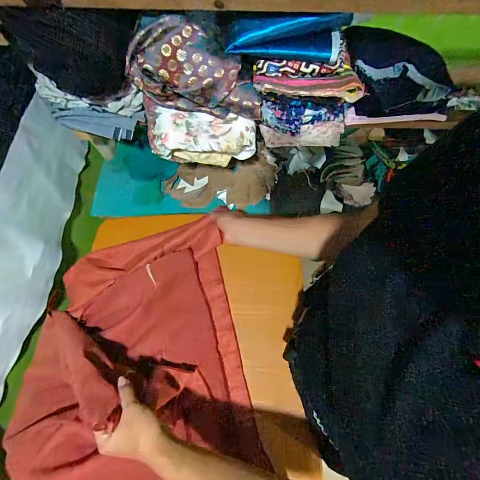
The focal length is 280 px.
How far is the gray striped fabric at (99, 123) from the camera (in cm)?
59.1
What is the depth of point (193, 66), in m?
0.43
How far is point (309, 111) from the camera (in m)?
0.53
